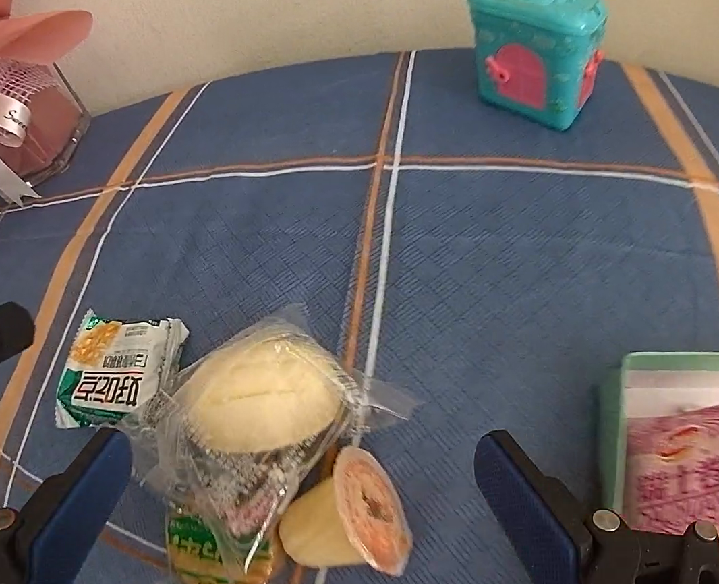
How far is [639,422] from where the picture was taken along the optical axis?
11.9cm

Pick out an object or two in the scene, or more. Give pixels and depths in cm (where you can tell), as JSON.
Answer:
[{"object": "teal toy case", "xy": [535, 50], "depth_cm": 19.7}, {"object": "pale green box", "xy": [613, 408], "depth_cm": 12.8}, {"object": "wrapped pale bun", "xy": [259, 408], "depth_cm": 12.4}, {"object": "green-edged wrapper", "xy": [214, 562]}, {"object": "small sealed cup", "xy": [370, 509], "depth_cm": 12.3}]

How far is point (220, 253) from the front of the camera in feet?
0.735

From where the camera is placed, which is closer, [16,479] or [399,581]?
[399,581]

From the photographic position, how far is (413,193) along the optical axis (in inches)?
8.69

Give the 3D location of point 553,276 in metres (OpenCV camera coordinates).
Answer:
(0.092, -0.008, 0.181)

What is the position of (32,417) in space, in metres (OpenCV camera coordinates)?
(-0.201, 0.077, 0.189)

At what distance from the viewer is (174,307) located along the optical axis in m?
0.211

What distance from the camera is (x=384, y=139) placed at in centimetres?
24.9

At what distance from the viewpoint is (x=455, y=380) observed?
0.544ft

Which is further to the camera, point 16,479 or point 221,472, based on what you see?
point 16,479

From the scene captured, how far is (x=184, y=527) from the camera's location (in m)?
0.132

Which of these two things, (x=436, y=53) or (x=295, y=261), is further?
(x=436, y=53)

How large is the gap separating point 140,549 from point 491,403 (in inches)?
6.66

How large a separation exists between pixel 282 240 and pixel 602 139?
21.4 centimetres

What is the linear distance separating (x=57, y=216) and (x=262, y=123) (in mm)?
203

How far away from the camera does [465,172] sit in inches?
8.79

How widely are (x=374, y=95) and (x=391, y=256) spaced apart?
0.148m
